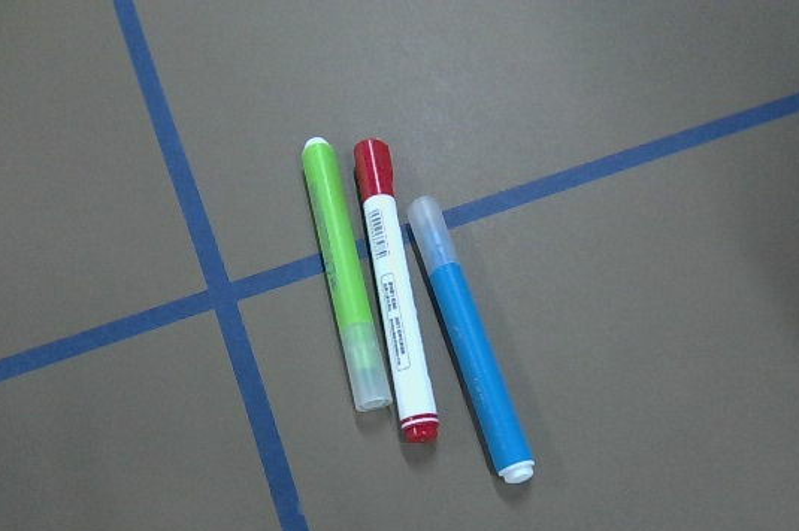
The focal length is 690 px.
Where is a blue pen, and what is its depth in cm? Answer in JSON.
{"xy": [508, 448], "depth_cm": 27.6}
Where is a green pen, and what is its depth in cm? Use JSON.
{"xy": [336, 234], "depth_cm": 30.9}
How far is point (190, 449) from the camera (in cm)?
28.7
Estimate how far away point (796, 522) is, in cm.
28.0
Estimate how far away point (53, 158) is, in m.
0.33
